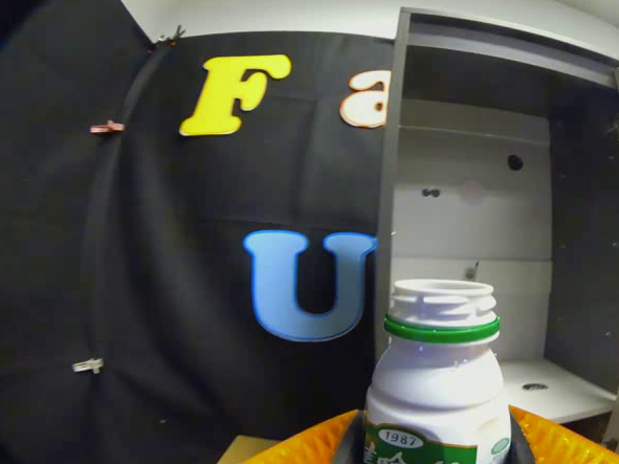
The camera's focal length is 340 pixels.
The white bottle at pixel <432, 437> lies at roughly 8.0 centimeters from the camera.
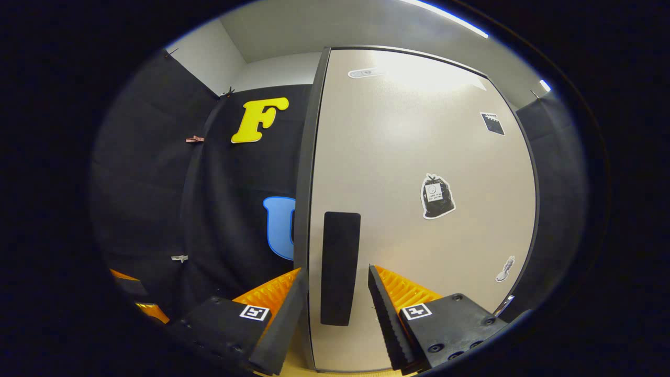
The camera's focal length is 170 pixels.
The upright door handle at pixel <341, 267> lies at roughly 14.4 centimeters from the camera.
